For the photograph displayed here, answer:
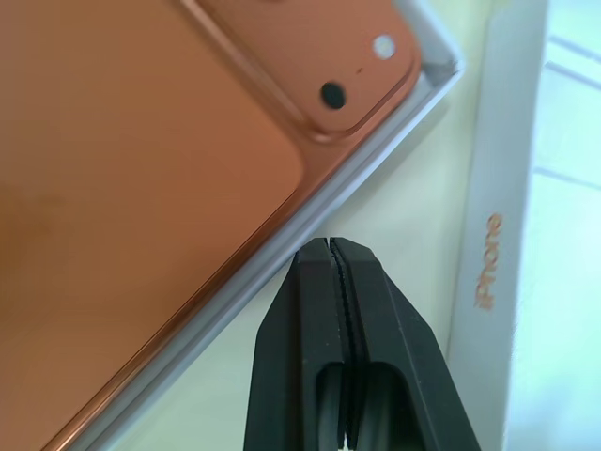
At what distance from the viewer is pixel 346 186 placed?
10.4 centimetres

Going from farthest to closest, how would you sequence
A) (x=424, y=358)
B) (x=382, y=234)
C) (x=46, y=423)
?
(x=382, y=234)
(x=46, y=423)
(x=424, y=358)

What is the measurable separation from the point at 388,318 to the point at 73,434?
8.2 centimetres

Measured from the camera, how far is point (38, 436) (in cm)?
8.6

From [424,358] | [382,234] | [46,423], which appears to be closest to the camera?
[424,358]

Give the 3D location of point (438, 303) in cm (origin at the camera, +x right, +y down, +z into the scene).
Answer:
(5.1, 2.8, 13.3)

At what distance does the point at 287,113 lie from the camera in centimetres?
9.7

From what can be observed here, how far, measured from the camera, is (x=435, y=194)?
0.134 meters

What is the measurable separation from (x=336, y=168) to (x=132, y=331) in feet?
0.220

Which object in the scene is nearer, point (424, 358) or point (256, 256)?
point (424, 358)

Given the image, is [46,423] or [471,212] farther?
[471,212]

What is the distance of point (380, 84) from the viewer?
0.100 metres

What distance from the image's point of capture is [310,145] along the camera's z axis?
99mm

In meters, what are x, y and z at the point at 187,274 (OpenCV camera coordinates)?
(-0.027, 0.012, 0.091)

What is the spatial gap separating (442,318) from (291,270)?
0.268 ft

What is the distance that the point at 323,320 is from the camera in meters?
0.064

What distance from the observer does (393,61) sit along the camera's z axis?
0.329 ft

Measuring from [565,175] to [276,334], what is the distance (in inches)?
5.76

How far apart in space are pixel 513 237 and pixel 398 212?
37 millimetres

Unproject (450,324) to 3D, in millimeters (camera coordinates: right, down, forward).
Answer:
(57, 37, 136)

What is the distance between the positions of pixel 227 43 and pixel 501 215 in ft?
0.334

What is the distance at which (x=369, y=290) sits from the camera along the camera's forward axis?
7.0cm

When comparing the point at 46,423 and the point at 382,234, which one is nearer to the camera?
the point at 46,423
